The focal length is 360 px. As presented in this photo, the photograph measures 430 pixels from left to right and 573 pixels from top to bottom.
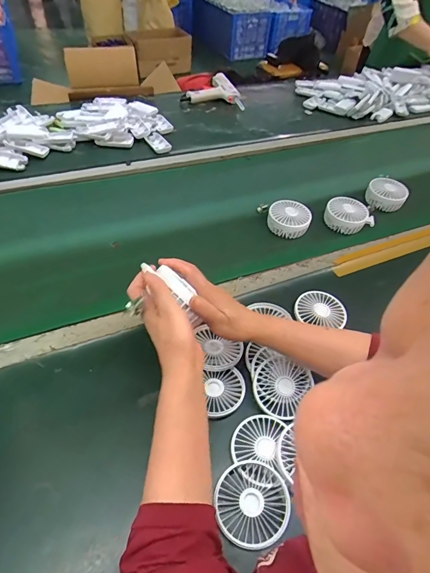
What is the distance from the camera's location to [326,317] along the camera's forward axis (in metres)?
0.608

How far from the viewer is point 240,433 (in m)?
0.485

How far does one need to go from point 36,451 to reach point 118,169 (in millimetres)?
651

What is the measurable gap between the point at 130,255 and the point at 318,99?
0.921m

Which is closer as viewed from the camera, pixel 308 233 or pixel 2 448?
pixel 2 448

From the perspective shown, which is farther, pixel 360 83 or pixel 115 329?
pixel 360 83

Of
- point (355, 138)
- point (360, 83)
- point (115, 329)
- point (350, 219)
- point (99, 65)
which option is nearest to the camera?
point (115, 329)

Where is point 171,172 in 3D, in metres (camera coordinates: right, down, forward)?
(-0.110, -0.288, 0.911)

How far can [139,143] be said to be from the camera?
0.952 meters

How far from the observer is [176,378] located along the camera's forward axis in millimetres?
379

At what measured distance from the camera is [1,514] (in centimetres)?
41.2

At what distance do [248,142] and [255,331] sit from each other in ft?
2.325

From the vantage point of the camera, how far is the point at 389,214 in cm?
82.8

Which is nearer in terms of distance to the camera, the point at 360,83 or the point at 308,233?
the point at 308,233

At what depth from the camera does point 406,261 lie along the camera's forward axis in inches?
27.98

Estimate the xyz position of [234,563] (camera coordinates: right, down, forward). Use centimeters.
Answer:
(2.1, 30.4, 39.4)

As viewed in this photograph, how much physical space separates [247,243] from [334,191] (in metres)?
0.305

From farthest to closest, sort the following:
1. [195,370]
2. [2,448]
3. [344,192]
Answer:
[344,192] > [2,448] > [195,370]

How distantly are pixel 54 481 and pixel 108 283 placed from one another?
0.335 m

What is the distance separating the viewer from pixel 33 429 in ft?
1.554

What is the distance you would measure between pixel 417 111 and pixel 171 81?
2.831ft

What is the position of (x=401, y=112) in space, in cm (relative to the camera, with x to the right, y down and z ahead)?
(60.3, -56.3, 116.2)

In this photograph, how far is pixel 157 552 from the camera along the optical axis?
1.061 feet
